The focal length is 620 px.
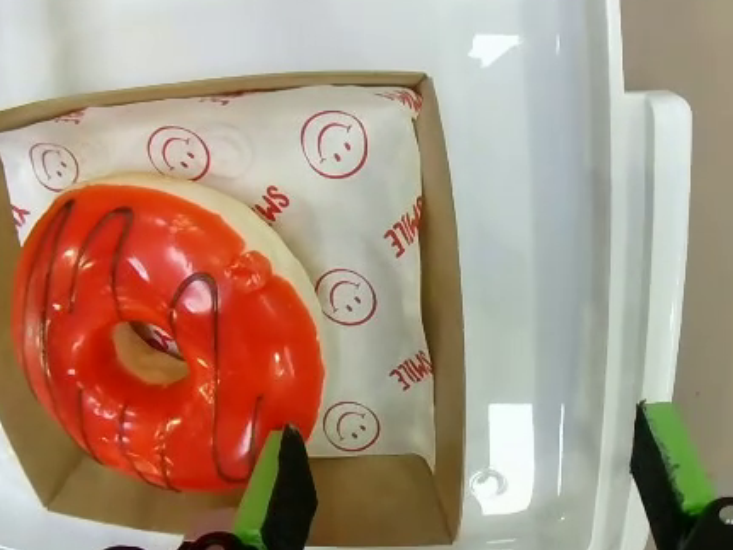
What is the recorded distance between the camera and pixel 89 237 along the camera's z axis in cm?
14.2

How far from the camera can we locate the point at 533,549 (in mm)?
196

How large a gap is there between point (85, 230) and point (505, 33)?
4.45 inches

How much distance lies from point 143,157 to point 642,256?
134mm

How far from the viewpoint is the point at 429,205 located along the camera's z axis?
0.15 metres

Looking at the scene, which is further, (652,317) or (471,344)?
(471,344)

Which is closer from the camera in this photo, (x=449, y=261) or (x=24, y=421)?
(x=449, y=261)

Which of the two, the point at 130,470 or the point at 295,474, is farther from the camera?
the point at 130,470

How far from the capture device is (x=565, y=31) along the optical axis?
0.13m

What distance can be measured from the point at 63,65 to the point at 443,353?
5.29 inches

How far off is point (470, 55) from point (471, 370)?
0.09 metres

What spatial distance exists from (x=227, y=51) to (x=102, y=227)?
5.4cm

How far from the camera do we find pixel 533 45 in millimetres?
136

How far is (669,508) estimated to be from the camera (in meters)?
0.10

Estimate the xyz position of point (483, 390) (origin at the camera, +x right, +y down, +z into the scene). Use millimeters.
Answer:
(34, 34, 177)

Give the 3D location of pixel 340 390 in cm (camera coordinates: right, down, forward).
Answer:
(-0.8, 3.5, 18.3)

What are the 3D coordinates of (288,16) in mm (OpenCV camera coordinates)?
(-20, -64, 143)

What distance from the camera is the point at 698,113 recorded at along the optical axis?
145 millimetres

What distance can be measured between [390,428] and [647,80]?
0.13 meters

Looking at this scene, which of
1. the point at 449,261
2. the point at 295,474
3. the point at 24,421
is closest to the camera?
the point at 295,474

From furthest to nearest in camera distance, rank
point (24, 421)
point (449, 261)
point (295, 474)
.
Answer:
point (24, 421), point (449, 261), point (295, 474)

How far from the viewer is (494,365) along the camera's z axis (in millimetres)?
173

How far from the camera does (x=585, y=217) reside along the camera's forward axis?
0.487 feet
